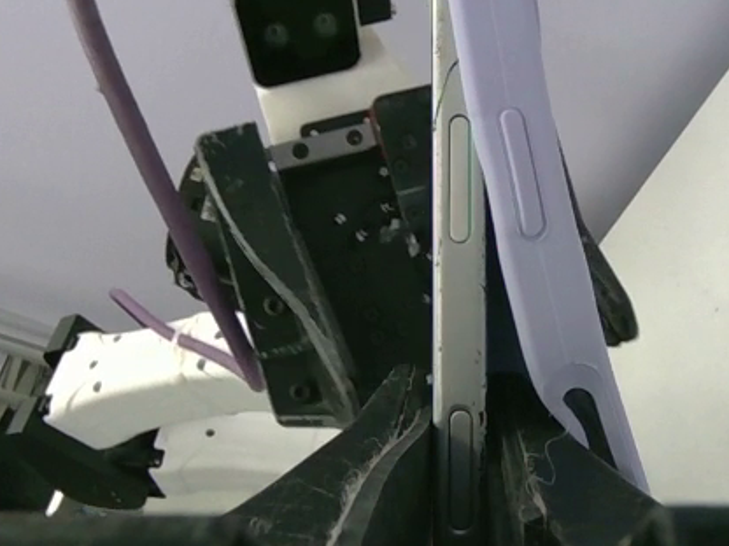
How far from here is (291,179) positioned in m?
0.291

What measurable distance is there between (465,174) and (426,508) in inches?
1.93

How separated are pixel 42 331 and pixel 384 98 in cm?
69.7

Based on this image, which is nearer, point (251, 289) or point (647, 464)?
point (251, 289)

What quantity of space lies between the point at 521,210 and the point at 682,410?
489 millimetres

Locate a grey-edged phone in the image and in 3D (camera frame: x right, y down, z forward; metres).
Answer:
(458,217), at (0.014, -0.008, 0.114)

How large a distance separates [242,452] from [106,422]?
9.5 cm

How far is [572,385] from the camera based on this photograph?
0.112 meters

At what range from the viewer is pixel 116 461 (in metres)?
0.539

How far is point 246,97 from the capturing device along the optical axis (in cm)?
71.7

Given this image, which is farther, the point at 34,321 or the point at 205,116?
the point at 34,321

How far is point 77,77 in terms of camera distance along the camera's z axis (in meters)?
0.713

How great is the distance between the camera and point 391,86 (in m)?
0.296

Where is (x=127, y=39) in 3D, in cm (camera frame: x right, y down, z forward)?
(-20.1, -20.1, 69.1)

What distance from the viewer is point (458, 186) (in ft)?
0.375

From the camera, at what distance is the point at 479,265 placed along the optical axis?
0.113 meters

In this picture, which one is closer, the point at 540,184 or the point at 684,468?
the point at 540,184

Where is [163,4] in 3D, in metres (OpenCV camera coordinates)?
(-0.166, -0.227, 0.674)
